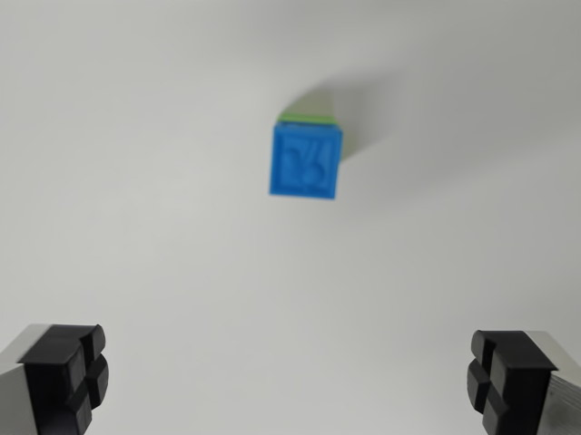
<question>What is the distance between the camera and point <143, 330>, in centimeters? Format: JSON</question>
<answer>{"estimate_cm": 52.1}</answer>
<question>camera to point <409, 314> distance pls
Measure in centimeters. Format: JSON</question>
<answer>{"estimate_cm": 51.0}</answer>
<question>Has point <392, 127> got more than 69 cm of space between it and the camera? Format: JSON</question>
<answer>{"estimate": false}</answer>
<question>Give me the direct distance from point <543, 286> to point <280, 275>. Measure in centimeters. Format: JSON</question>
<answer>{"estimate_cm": 28.3}</answer>
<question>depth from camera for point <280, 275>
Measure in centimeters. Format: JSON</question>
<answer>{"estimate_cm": 49.8}</answer>
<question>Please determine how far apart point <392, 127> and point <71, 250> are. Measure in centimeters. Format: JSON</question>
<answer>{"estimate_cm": 35.8}</answer>
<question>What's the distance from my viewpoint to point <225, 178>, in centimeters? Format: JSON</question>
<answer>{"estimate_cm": 46.7}</answer>
